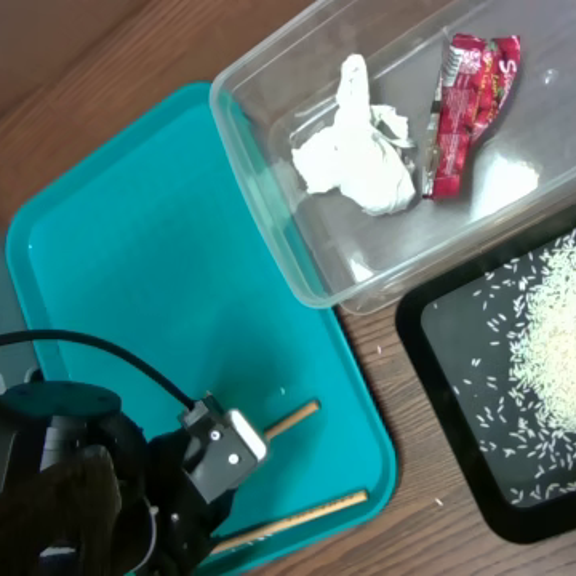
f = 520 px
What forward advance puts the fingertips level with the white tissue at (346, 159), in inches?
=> Still 12.8 in.
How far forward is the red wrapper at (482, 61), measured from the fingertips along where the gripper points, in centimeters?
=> About 34.2 cm, forward only.
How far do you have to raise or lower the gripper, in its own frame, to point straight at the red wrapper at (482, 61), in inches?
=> Move the gripper 2.5 in up.
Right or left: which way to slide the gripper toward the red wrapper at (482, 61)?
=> Easy: right.
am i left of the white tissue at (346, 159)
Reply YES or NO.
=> NO
